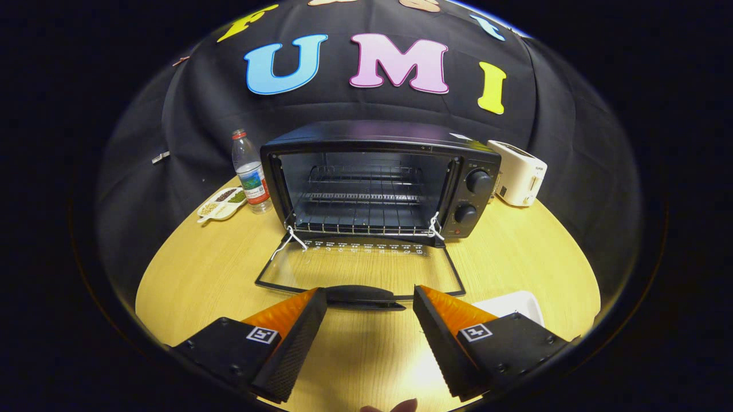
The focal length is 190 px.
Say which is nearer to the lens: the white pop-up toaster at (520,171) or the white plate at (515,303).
white plate
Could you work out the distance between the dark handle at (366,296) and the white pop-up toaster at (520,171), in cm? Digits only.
49.3
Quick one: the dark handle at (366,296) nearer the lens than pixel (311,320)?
nope
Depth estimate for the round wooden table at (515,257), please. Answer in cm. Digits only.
27.9
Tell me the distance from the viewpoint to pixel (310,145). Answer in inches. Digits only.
8.0
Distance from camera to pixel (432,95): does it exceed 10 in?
yep
